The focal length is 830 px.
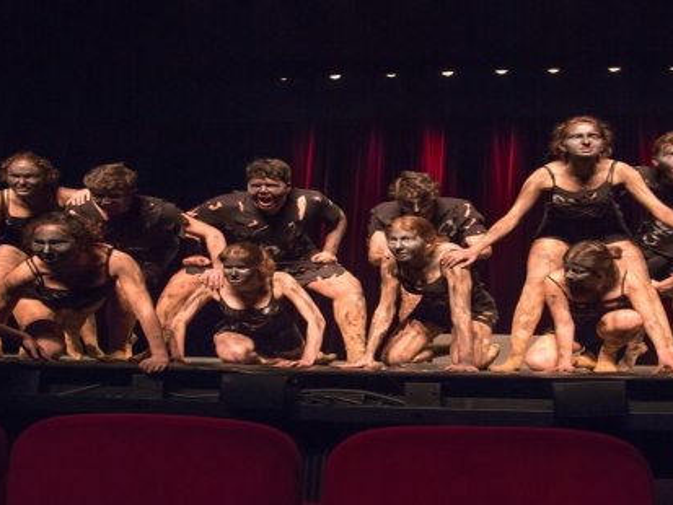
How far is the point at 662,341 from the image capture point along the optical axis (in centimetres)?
364

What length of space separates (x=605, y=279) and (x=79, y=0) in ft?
8.56

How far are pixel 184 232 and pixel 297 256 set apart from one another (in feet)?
2.17

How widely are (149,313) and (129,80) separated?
1.27 m

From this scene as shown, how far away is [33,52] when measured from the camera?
146 inches

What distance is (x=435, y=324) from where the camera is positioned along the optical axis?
469cm

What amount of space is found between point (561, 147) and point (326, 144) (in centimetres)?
225

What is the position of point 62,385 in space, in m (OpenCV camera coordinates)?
(-1.20, 0.58, 3.68)

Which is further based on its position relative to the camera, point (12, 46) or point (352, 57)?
point (352, 57)

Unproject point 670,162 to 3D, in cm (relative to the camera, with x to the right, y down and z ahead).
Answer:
(180, -49, 438)

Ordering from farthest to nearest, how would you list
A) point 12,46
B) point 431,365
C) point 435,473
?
point 431,365 > point 12,46 > point 435,473

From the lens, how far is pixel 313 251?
4.95 meters

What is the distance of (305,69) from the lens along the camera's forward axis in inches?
193

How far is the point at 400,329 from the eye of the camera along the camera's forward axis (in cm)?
479

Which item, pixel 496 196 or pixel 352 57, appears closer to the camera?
pixel 352 57

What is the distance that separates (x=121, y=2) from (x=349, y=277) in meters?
1.95

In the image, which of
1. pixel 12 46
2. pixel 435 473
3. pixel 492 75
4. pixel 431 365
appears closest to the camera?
pixel 435 473

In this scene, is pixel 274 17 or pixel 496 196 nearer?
pixel 274 17

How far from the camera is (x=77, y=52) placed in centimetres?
382

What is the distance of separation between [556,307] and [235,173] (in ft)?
8.85

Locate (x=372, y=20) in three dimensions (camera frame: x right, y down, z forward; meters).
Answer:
(0.19, -1.22, 4.36)

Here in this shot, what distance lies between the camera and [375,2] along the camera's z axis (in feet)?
13.6

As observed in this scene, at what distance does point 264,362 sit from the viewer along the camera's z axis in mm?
4148
